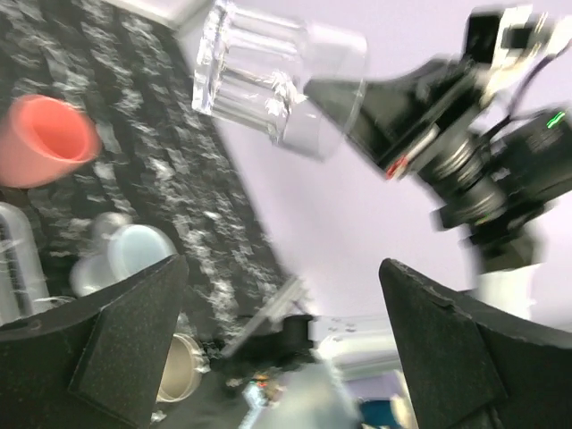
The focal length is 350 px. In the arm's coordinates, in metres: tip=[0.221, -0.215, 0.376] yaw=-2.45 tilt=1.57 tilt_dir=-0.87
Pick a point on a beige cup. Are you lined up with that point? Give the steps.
Beige cup: at (180, 380)
Going straight down, the gripper lands: left of the picture
Error right in the picture ~ 0.213 m
Error up in the picture ~ 0.051 m
Picture right, in the arm's axes = (cos(yaw), sin(yaw)) = (cos(-2.45), sin(-2.45)) = (-0.770, -0.638)
Picture up, in the arm's axes = (-sin(yaw), cos(yaw)) = (0.638, -0.770)
Move = error right * picture right + error up * picture up = 0.213 * (-0.770, -0.638) + 0.051 * (0.638, -0.770) = (-0.131, -0.175) m
Target = tip + move = (0.221, -0.215) + (-0.131, -0.175) = (0.090, -0.390) m
Length of the move = sqrt((-0.131)**2 + (-0.175)**2) = 0.219 m
Lined up (within 0.02 m)? 0.219 >= 0.02, so no
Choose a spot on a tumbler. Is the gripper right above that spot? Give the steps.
Tumbler: at (45, 138)
Going straight down, the gripper lands: left of the picture
Error right in the picture ~ -0.060 m, ignoring height (the point only appears right of the landing spot because of the viewpoint)
Error up in the picture ~ 0.258 m
Picture right, in the arm's axes = (cos(yaw), sin(yaw)) = (cos(-2.45), sin(-2.45)) = (-0.770, -0.638)
Picture up, in the arm's axes = (-sin(yaw), cos(yaw)) = (0.638, -0.770)
Move = error right * picture right + error up * picture up = -0.060 * (-0.770, -0.638) + 0.258 * (0.638, -0.770) = (0.211, -0.160) m
Target = tip + move = (0.221, -0.215) + (0.211, -0.160) = (0.432, -0.375) m
Length of the move = sqrt(0.211**2 + (-0.160)**2) = 0.265 m
Lined up (within 0.02 m)? 0.265 >= 0.02, so no
